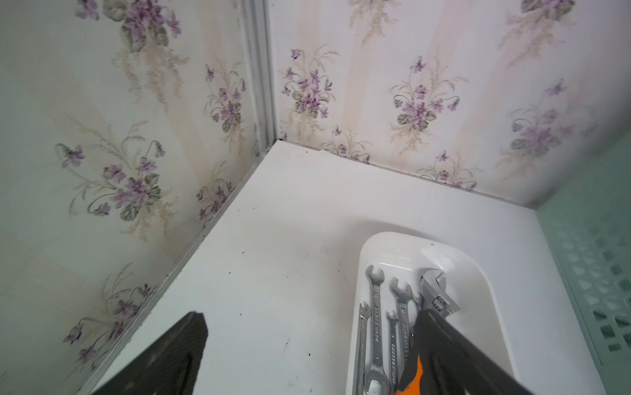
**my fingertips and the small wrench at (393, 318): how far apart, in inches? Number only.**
10.4

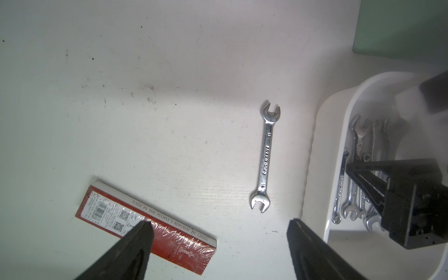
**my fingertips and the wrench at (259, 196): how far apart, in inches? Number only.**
5.9

